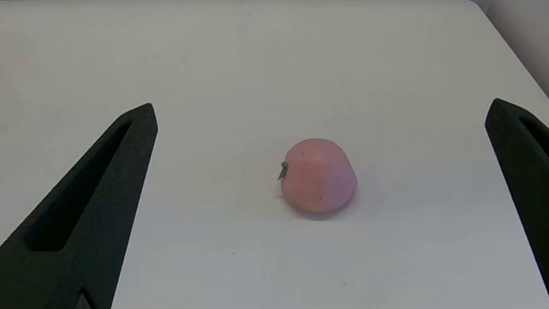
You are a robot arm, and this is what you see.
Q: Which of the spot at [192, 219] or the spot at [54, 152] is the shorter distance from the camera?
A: The spot at [192, 219]
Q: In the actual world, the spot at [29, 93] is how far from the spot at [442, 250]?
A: Approximately 0.449m
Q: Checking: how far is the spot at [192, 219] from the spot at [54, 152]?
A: Approximately 0.164m
